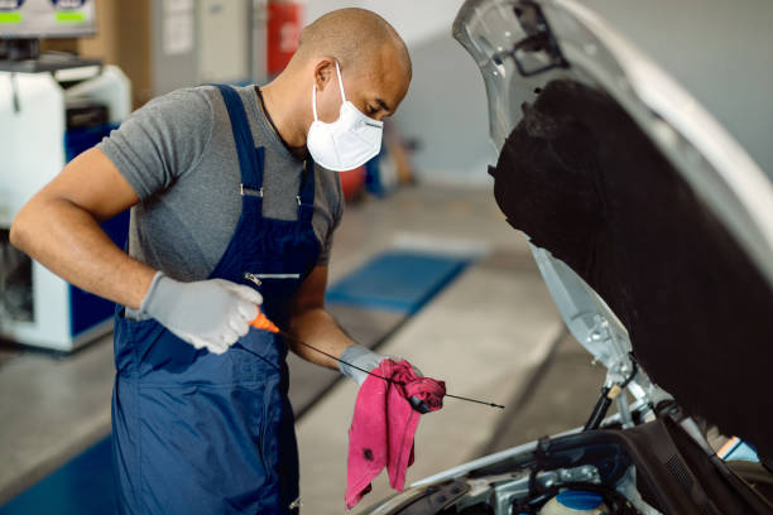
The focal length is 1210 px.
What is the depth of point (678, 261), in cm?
140.5
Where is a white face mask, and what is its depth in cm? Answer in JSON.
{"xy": [344, 135], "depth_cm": 187.4}
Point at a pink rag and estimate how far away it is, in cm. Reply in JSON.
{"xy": [387, 426], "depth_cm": 182.2}
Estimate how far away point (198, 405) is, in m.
1.794
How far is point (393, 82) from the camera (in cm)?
181.9
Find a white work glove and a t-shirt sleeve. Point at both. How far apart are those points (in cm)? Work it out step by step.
White work glove: at (202, 309), depth ≈ 163.0 cm
T-shirt sleeve: at (161, 140), depth ≈ 169.6 cm
Gap across the image ≈ 24.5 cm
Depth gap = 169.6 - 163.0 = 6.6 cm
Straight-line distance = √(gap across the image² + depth gap²) = √(24.5² + 6.6²) = 25.4 cm
